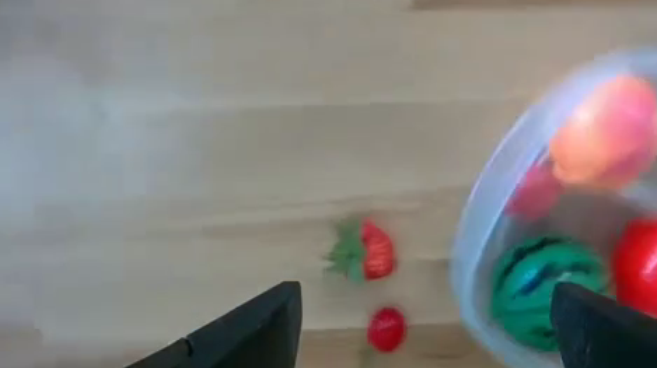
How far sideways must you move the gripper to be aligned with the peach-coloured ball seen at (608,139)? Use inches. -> 3.4 in right
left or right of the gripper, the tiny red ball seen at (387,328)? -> Left
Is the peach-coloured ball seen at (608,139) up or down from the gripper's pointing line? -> Up
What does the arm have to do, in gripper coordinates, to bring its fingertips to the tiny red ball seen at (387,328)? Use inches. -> 0.6 in left, 3.5 in down and 5.2 in forward
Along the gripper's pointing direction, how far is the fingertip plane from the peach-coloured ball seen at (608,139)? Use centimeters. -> 10.9 cm
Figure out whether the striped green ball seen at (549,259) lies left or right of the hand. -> Right
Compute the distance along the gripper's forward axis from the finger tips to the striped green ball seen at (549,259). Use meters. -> 0.119 m
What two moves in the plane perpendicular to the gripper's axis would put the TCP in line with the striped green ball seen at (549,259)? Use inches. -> 2.7 in right and 1.6 in down
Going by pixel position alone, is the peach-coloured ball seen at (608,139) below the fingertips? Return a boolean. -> False
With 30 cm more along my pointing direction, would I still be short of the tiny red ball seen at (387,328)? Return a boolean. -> False
